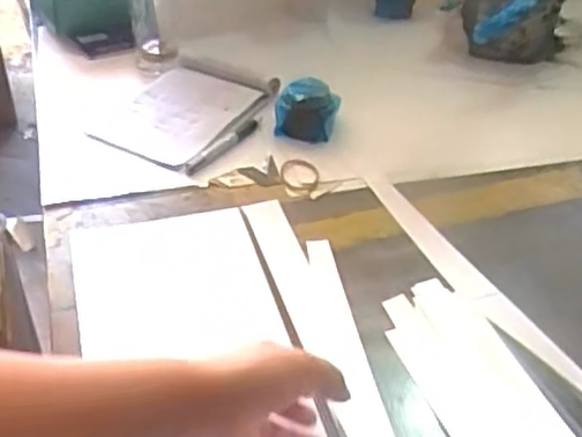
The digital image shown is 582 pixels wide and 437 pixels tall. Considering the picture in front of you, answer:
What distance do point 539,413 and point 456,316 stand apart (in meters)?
0.112

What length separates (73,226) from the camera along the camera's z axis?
0.738 m

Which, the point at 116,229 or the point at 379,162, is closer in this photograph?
the point at 116,229

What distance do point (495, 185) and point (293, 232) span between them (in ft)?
0.742

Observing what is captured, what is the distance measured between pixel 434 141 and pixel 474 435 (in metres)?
0.416

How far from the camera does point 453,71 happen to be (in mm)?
1019

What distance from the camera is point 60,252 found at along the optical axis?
0.705 meters

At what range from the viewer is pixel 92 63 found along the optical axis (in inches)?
42.69

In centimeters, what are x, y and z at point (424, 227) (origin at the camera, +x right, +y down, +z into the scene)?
(13.0, 0.8, 72.4)

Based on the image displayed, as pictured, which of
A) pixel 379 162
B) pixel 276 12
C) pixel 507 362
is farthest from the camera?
pixel 276 12

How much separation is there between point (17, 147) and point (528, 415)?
2439mm

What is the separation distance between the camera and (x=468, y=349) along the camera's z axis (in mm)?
582

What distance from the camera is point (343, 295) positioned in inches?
25.81

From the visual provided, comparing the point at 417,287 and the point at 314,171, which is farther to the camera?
the point at 314,171

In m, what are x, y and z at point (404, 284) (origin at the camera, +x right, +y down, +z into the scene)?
(0.100, 0.058, 0.651)

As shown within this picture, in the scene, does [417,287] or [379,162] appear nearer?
[417,287]

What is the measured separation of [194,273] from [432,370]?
0.296 metres

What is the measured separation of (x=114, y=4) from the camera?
43.25 inches

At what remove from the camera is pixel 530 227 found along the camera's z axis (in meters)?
0.723

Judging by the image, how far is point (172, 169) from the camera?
0.818 metres

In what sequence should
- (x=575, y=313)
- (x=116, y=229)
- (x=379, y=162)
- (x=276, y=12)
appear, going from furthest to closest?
(x=276, y=12) → (x=379, y=162) → (x=116, y=229) → (x=575, y=313)

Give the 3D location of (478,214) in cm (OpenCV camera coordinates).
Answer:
(18.8, -0.4, 74.4)

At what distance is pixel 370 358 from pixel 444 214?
0.210m
